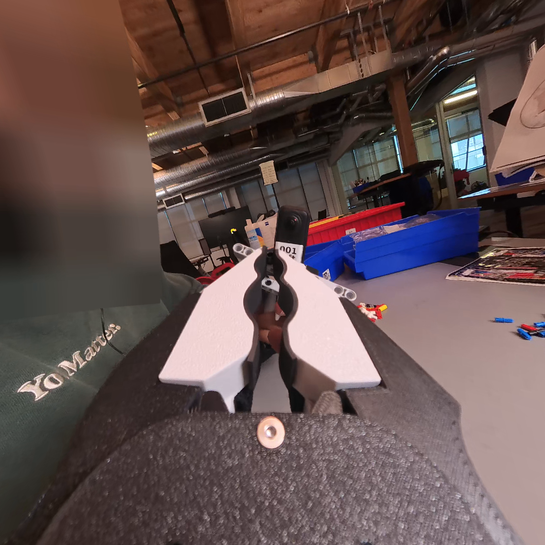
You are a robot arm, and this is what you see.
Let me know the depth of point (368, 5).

The estimated depth of point (368, 5) from the camera is 253.3 centimeters.

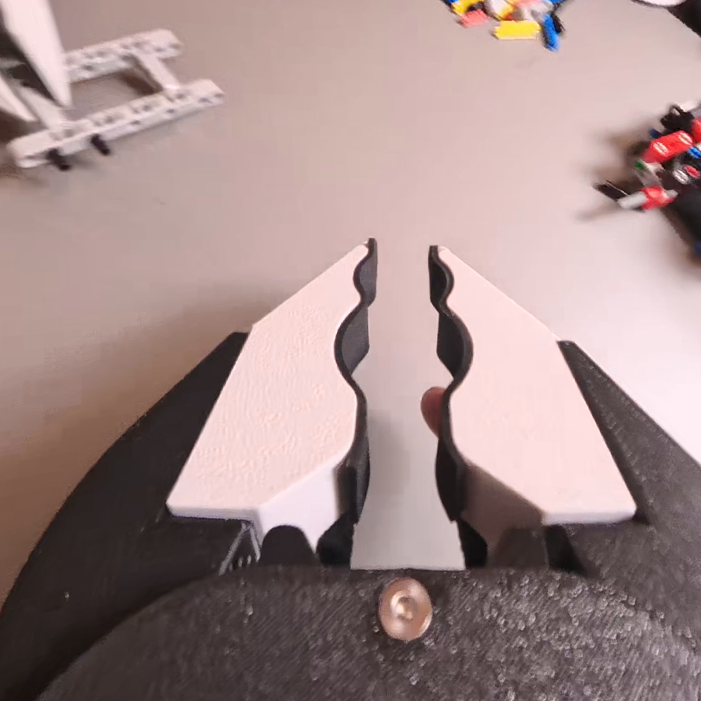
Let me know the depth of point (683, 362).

The estimated depth of point (683, 362) from the camera is 18.3 centimeters.

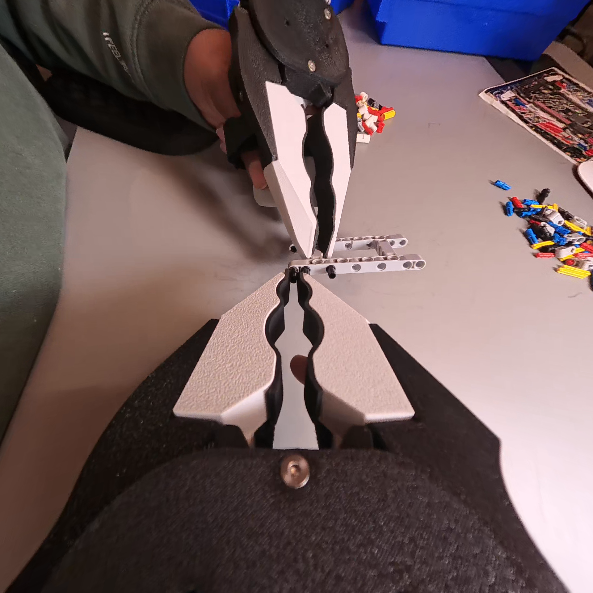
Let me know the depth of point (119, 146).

The estimated depth of point (119, 146) from the camera is 24.5 centimeters.

